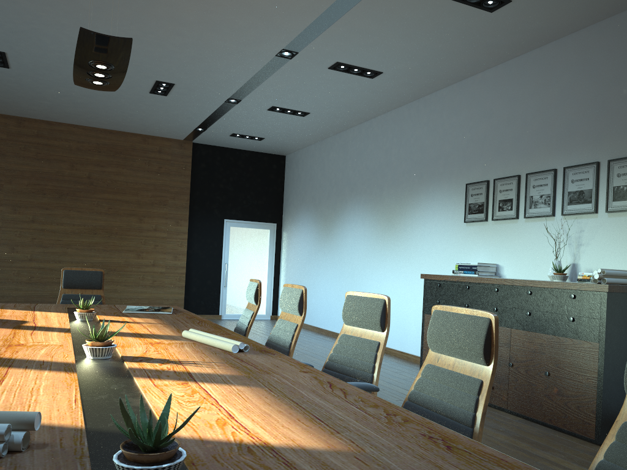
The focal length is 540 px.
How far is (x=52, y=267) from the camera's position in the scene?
1018 cm

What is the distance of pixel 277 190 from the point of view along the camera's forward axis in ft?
40.0

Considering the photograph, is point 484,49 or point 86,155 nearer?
point 484,49

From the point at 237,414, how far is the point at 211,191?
10259 millimetres

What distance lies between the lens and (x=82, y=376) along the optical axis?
209 cm

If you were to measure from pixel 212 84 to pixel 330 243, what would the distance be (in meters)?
3.70

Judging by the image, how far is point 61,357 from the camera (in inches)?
95.5

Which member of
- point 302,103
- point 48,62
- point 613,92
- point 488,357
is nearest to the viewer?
point 488,357

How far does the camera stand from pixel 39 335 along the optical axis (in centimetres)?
301

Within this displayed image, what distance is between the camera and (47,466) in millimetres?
1180

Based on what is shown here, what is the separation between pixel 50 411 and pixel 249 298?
119 inches

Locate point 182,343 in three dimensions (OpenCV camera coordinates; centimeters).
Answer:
(-72, 46, 299)

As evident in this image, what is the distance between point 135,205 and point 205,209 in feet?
4.74

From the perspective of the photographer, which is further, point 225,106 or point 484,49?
point 225,106

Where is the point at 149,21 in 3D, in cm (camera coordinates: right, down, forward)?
(-171, -248, 565)

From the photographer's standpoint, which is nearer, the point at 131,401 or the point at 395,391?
the point at 131,401

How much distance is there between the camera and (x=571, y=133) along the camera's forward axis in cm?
537

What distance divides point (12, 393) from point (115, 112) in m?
8.43

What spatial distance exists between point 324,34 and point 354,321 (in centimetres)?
375

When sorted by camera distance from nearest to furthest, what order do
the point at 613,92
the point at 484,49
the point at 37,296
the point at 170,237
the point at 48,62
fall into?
the point at 613,92
the point at 484,49
the point at 48,62
the point at 37,296
the point at 170,237

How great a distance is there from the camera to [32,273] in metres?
10.0

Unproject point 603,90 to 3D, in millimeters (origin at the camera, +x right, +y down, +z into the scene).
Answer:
(2711, -1583, 5072)

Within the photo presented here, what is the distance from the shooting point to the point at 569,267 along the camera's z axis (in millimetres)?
5314
